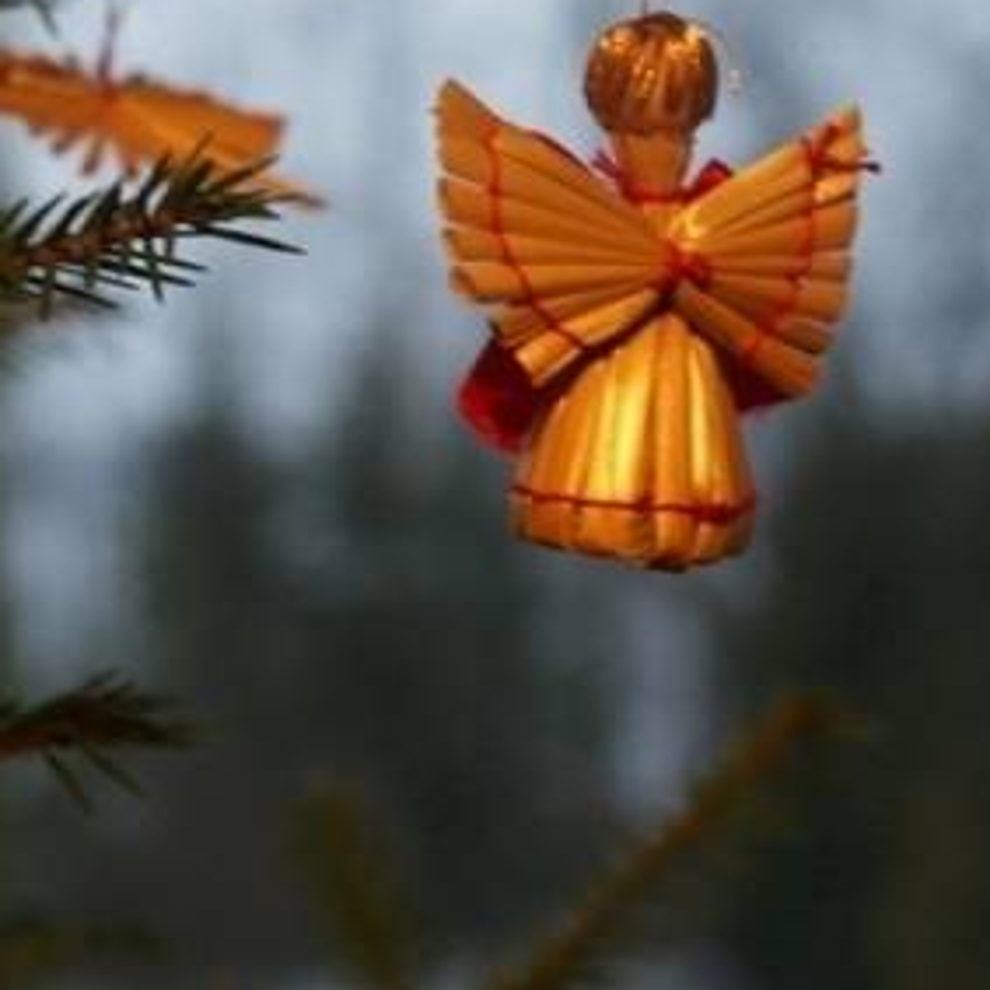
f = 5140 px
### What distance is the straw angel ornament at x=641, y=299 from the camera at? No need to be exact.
Approx. 62 cm.

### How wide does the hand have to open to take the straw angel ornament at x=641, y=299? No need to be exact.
Approx. 5 cm.

